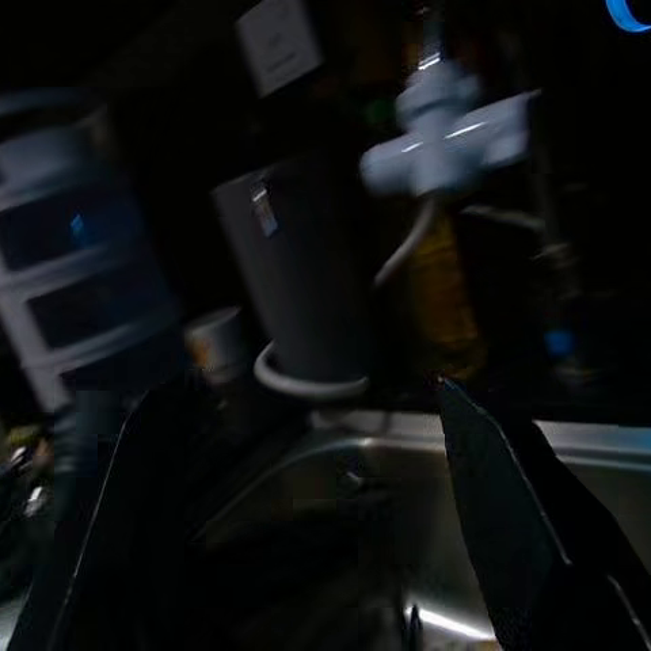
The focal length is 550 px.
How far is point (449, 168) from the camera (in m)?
0.28
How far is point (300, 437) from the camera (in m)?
0.53
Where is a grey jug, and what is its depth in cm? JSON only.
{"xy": [305, 271], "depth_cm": 50.5}
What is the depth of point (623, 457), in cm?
36.3
